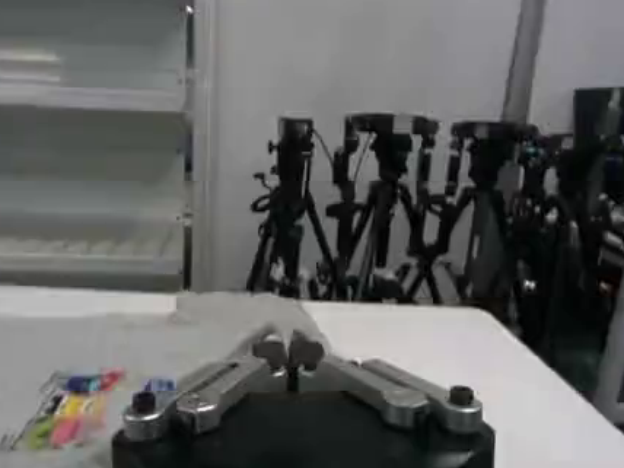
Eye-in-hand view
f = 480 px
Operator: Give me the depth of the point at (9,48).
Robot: approx. 129.9 centimeters
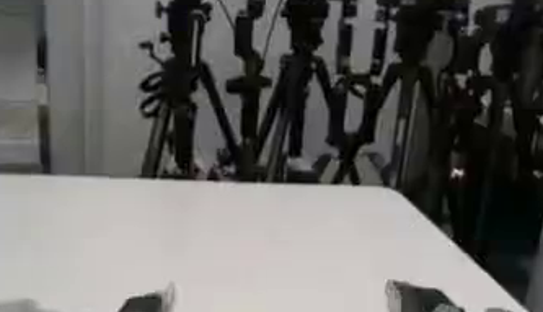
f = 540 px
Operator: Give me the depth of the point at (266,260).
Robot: approx. 46.7 centimeters
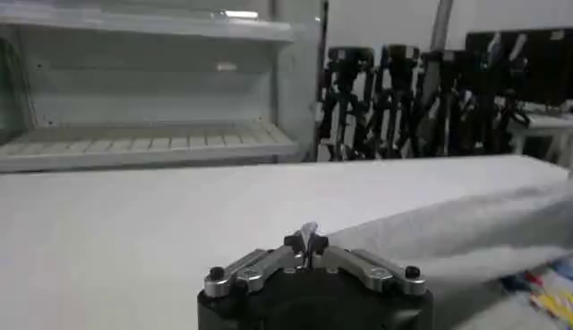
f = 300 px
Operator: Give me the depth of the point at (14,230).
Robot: approx. 37.0 centimeters
